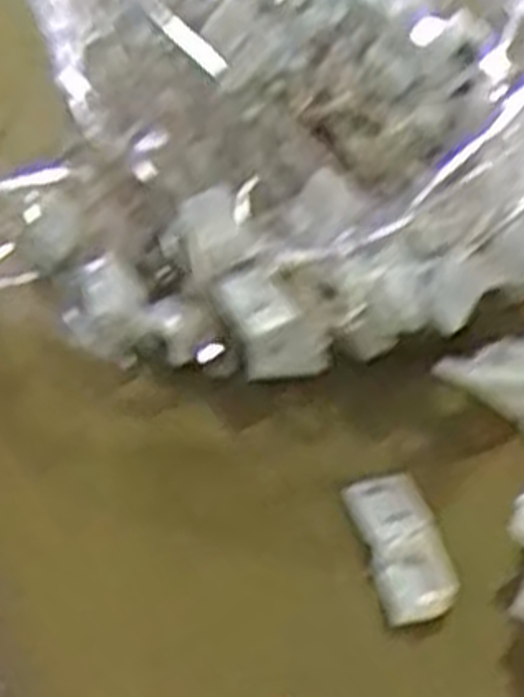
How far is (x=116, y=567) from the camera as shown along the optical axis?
0.387 metres

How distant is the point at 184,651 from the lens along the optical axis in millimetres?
364

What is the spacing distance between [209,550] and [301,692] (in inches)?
2.34

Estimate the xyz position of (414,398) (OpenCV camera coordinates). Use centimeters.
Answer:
(5.4, 1.8, 43.7)

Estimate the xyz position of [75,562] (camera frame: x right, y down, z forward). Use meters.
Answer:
(-0.059, 0.068, 0.389)

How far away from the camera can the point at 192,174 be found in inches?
18.25

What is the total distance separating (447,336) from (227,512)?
10.4 cm

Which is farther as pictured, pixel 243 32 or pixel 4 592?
pixel 243 32

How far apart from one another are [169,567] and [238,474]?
0.045 metres

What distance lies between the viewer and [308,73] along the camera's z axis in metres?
0.467

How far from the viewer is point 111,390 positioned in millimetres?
444

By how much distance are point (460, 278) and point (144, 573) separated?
152 millimetres

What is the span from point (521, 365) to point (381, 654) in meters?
0.123

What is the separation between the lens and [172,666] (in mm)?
362

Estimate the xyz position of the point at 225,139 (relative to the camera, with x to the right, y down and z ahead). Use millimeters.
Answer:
(-13, -74, 457)

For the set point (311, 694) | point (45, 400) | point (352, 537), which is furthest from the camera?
point (45, 400)

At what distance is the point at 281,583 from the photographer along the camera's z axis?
0.383 meters

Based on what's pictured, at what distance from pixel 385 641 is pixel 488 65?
21.3 cm

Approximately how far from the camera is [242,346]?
0.445m

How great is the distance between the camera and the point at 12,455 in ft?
1.371

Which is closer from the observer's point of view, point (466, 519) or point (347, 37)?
point (466, 519)

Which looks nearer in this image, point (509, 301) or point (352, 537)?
point (352, 537)

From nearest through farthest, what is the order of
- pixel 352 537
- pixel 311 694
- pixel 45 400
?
1. pixel 311 694
2. pixel 352 537
3. pixel 45 400
